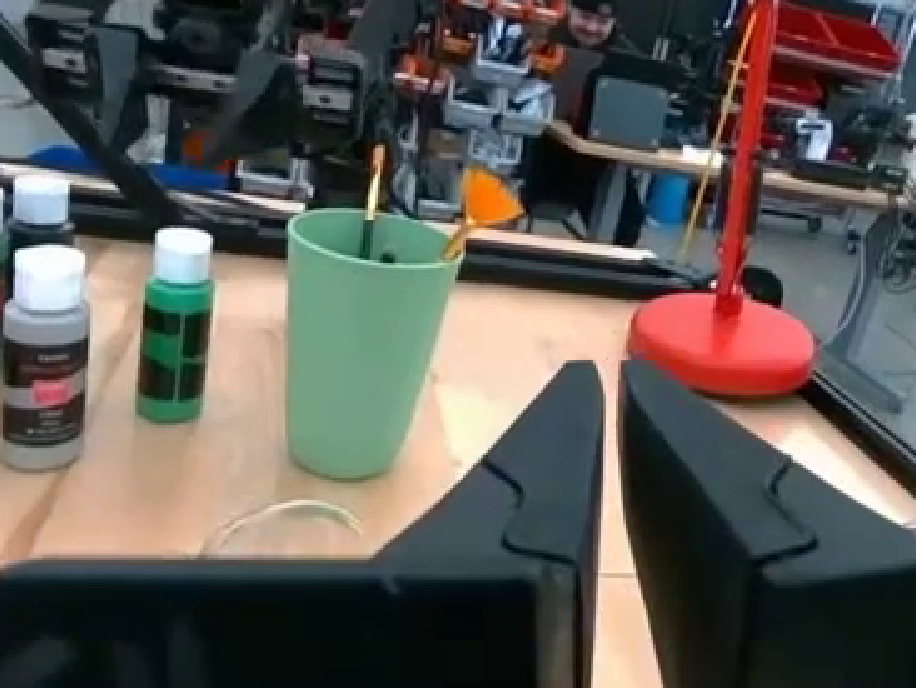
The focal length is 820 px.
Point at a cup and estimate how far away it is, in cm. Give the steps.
Pixel: (364, 313)
Edges: (289, 345), (434, 345)
Size in pixels = 434 - 289 = 145 px
True size: about 7.0 cm
Depth = focal length * true size / size in pixels = 820 * 7.0 / 145 = 39.6 cm
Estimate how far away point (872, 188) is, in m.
2.66
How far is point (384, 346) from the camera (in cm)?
37.8
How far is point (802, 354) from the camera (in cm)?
61.9
